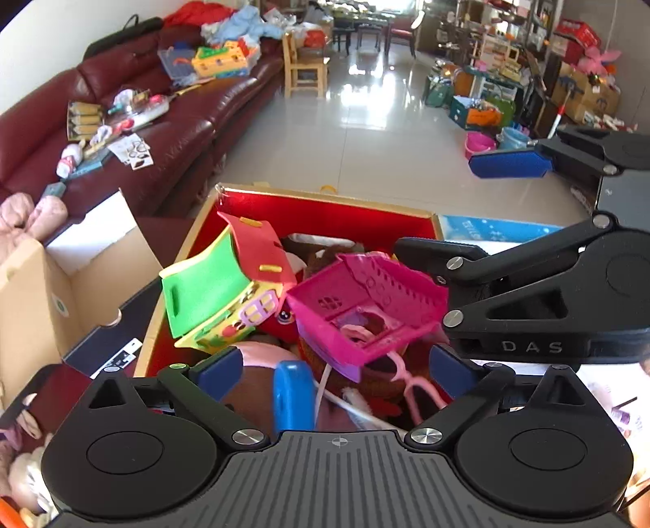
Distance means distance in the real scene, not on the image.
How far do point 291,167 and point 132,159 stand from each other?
0.922m

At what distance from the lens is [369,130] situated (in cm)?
196.8

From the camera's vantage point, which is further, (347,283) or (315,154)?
(315,154)

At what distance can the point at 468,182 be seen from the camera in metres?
1.640

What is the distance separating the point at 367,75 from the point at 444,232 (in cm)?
318.3

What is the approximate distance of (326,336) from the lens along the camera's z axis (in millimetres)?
214

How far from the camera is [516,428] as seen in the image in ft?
0.185

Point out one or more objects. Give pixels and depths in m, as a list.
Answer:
- red box (325,211): 0.344 m
- pink toy house (366,305): 0.277 m

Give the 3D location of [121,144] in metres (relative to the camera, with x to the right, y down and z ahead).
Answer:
(-0.847, -0.512, 0.886)

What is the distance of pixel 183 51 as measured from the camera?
4.648ft

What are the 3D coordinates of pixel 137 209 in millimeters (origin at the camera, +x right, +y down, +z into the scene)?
(-641, -212, 807)

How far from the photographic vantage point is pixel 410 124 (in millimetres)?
2105

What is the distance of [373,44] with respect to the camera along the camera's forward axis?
3923mm

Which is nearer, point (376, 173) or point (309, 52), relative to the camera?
point (376, 173)

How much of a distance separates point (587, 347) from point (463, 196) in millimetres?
1677

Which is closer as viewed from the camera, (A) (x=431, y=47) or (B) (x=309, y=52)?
(B) (x=309, y=52)

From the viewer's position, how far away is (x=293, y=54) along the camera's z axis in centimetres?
208.2

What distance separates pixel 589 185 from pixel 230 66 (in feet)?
6.619
